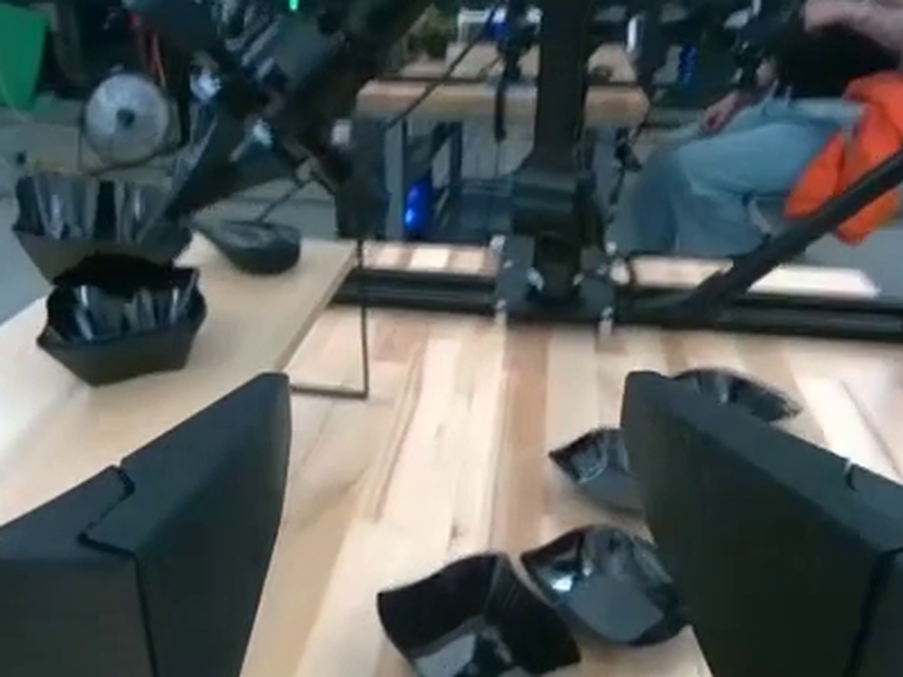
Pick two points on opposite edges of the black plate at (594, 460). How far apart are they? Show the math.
Real span: about 5.3 cm
Edges: (584, 438), (606, 507)
Span in pixels = sqrt((606 - 584)^2 + (507 - 438)^2) = 72 px
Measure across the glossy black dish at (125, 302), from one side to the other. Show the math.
Real span: about 7.4 cm
Edges: (111, 382), (136, 260)
Span in pixels = sqrt((136 - 111)^2 + (382 - 260)^2) = 125 px
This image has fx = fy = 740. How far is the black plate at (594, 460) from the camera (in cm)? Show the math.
Distance from the camera = focal length * real span / span in pixels = 740 * 5.3 / 72 = 54.5 cm
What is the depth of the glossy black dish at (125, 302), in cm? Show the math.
Distance from the camera = focal length * real span / span in pixels = 740 * 7.4 / 125 = 43.8 cm
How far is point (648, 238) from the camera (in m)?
2.380
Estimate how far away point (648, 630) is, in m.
0.411
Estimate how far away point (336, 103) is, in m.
0.441
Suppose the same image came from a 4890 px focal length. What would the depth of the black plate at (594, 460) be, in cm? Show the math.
Distance from the camera = focal length * real span / span in pixels = 4890 * 5.3 / 72 = 360.0 cm
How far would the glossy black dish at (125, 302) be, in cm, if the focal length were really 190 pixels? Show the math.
Distance from the camera = focal length * real span / span in pixels = 190 * 7.4 / 125 = 11.2 cm
